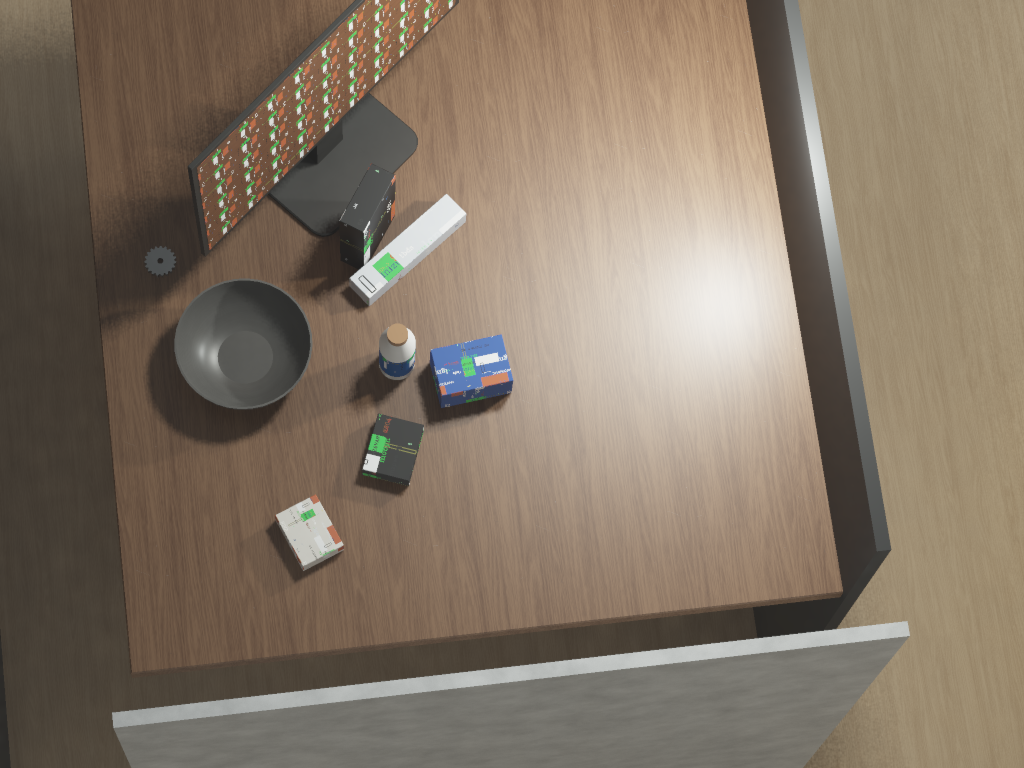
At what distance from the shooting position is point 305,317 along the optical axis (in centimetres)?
416.6

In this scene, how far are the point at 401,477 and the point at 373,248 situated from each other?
1.150ft

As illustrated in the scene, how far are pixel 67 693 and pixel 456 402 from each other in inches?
42.56

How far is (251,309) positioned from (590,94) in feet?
2.012

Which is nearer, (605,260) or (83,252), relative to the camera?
(605,260)

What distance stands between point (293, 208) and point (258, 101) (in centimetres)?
44.4

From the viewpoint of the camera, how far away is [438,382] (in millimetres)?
4155

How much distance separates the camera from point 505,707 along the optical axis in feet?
12.940

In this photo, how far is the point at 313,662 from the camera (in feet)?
16.150

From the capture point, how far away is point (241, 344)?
421.7 centimetres

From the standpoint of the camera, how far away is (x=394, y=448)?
415.4 cm

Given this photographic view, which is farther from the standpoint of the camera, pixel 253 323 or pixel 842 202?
pixel 842 202

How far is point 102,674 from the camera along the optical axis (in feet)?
16.074

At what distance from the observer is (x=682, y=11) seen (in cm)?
441.4

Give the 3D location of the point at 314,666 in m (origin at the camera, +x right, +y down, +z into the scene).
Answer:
(-0.335, 0.479, 4.920)

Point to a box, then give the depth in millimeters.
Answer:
[309, 532], 4112 millimeters

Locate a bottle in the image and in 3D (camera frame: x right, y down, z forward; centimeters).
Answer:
(397, 352), at (-16.2, -4.5, 411.5)

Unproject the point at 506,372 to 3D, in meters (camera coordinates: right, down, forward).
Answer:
(-0.008, -0.017, 4.163)

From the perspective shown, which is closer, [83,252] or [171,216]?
[171,216]
